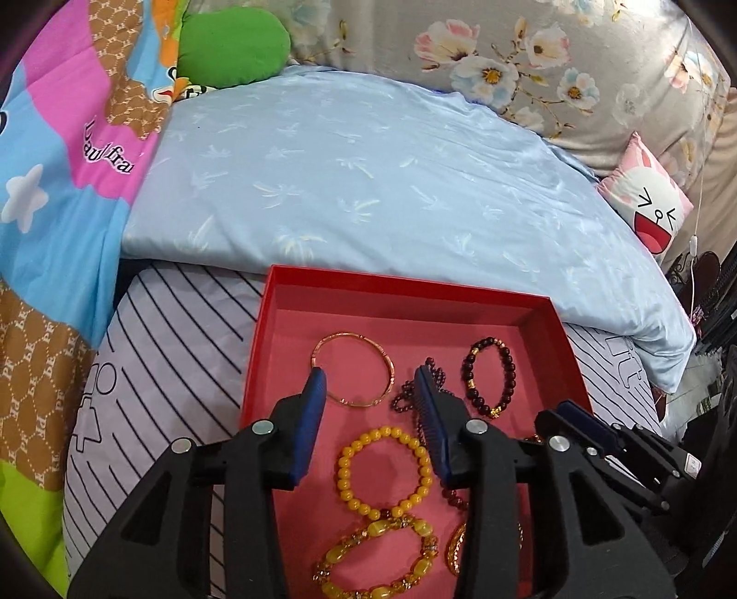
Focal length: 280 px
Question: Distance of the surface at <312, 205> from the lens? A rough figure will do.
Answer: 24 cm

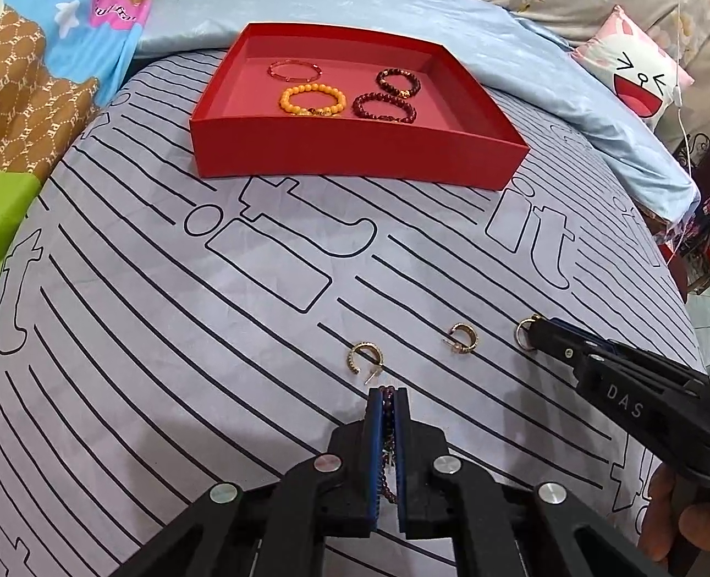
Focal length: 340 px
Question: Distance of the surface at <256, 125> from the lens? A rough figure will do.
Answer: 18 cm

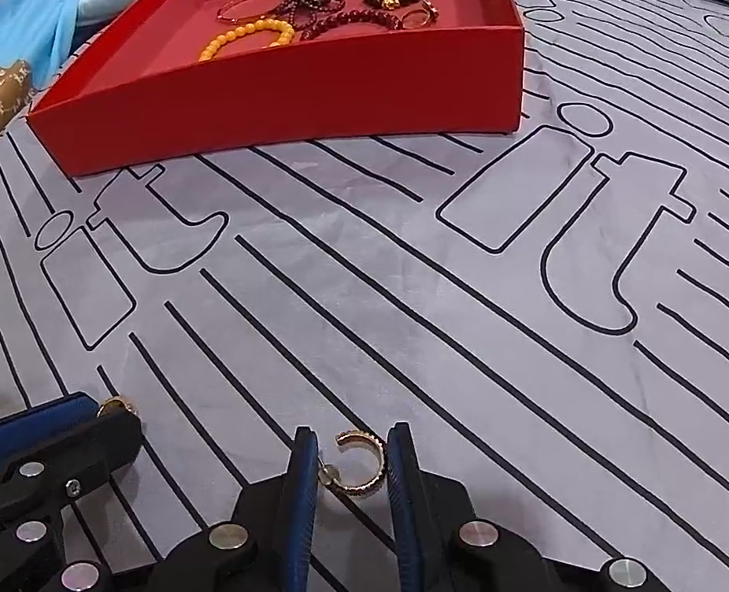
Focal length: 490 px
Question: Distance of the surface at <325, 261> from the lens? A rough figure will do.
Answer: 17 cm

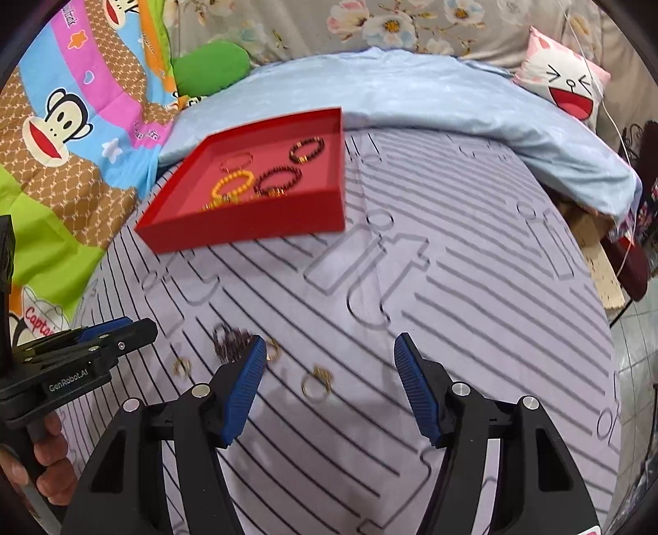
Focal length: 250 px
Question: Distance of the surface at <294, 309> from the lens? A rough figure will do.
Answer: 20 cm

